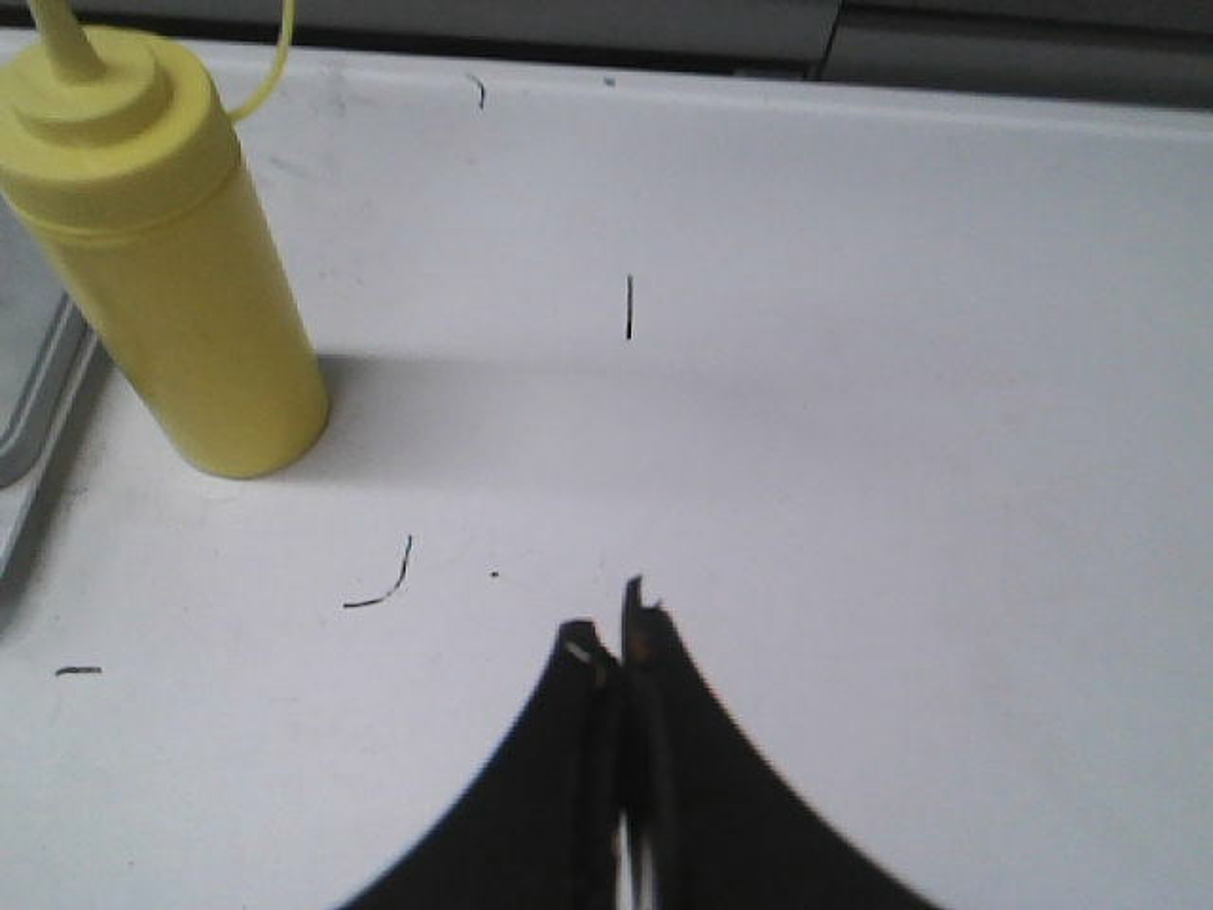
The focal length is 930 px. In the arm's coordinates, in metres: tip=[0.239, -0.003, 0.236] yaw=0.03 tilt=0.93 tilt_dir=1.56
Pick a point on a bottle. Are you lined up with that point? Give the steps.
Bottle: at (167, 256)
Spot straight below the gripper: (598, 902)
Error right in the picture ≈ -0.122 m
Error up in the picture ≈ 0.149 m
Picture right, in the arm's axes = (cos(yaw), sin(yaw)) = (cos(0.03), sin(0.03)) = (1.000, 0.030)
Picture up, in the arm's axes = (-sin(yaw), cos(yaw)) = (-0.030, 1.000)
Move = error right × picture right + error up × picture up = -0.122 × (1.000, 0.030) + 0.149 × (-0.030, 1.000) = (-0.126, 0.145) m
New position = tip + move = (0.239, -0.003) + (-0.126, 0.145) = (0.113, 0.142) m
Distance to move = √((-0.126)² + 0.145²) = 0.192 m
Lined up (within 0.02 m)? 0.192 ≥ 0.02, so no
